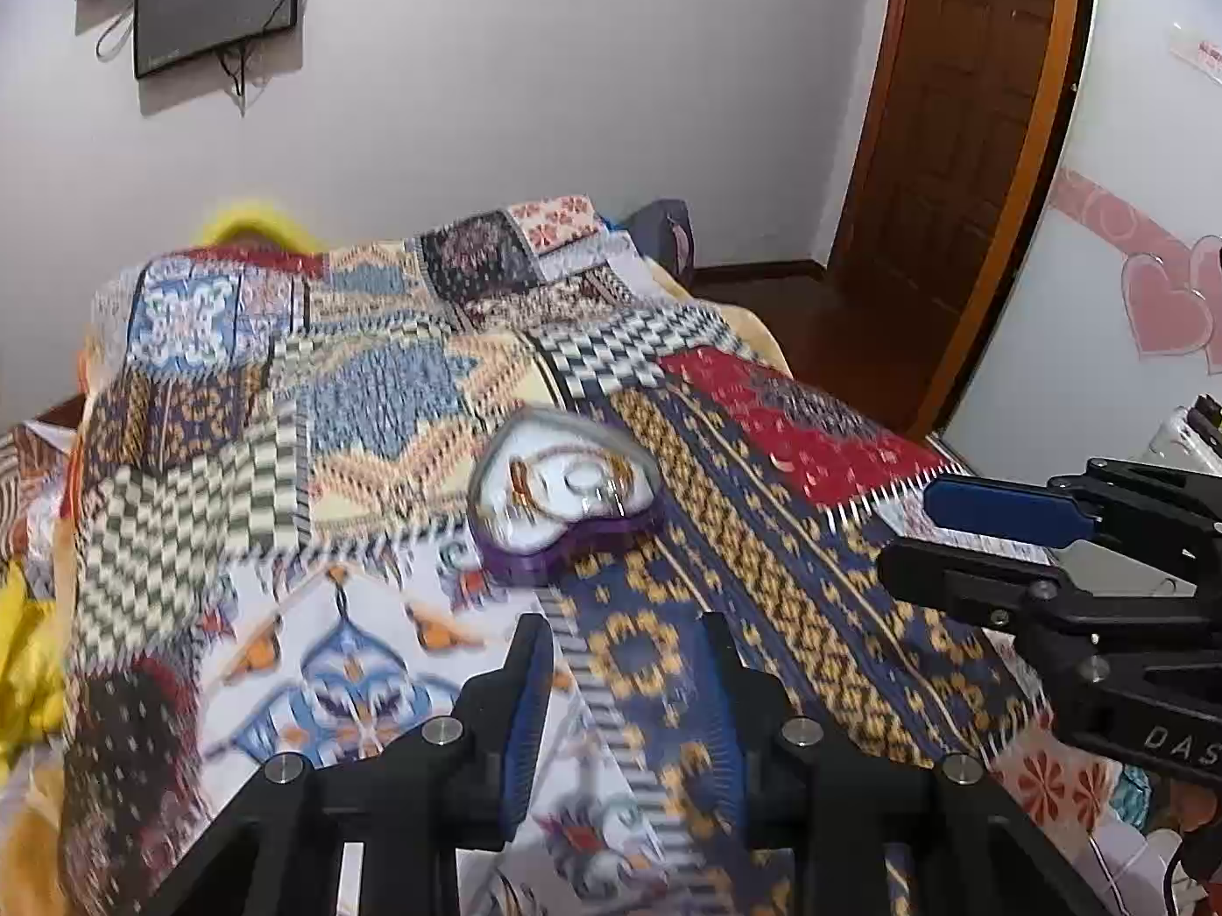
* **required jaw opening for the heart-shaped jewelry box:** 0.10m
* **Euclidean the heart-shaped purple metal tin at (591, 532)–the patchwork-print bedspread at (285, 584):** 0.16m
